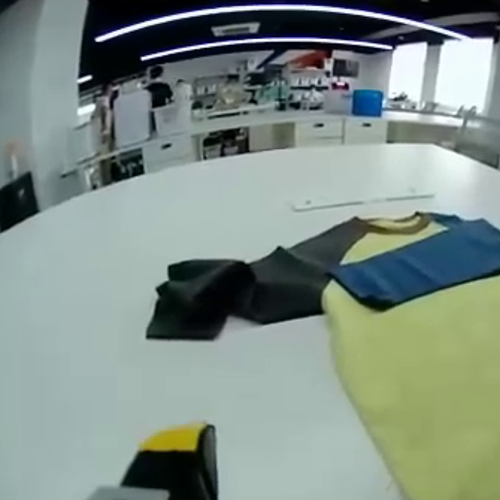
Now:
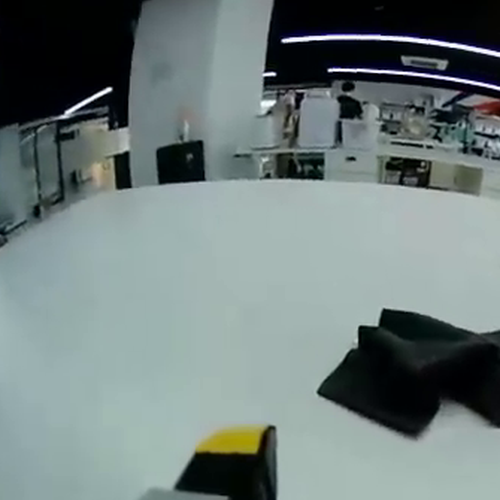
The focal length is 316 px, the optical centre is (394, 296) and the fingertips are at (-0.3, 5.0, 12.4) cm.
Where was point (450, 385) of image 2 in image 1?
[222, 305]
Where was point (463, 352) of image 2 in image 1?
[216, 277]
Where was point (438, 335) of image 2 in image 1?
[202, 271]
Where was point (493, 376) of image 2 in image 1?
[249, 289]
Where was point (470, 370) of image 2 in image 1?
[227, 290]
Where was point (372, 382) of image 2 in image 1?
[176, 319]
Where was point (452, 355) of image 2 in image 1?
[210, 282]
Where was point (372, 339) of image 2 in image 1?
[166, 290]
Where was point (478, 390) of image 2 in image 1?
[244, 302]
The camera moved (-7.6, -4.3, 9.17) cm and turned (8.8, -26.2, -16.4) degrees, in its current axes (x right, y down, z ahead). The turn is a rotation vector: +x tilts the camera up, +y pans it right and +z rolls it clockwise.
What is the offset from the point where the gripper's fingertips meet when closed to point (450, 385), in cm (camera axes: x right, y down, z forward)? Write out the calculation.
Same point in image 1: (222, 305)
Lens distortion: too large to triangulate
Depth ≈ 23.6 cm
Right of the camera ≈ 4.3 cm
Down from the camera ≈ 6.9 cm
From the fingertips = (right, down, depth) − fingertips = (4.3, 6.9, 23.6) − (-0.3, 5.0, 12.4) = (4.6, 1.9, 11.2) cm
Is that point where the fingertips would close? no
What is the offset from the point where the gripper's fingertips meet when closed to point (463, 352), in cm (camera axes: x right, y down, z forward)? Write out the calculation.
Same point in image 1: (216, 277)
Lens distortion: too large to triangulate
Depth ≈ 23.1 cm
Right of the camera ≈ 5.2 cm
Down from the camera ≈ 4.2 cm
From the fingertips = (right, down, depth) − fingertips = (5.2, 4.2, 23.1) − (-0.3, 5.0, 12.4) = (5.5, -0.8, 10.7) cm
Is that point where the fingertips would close? no
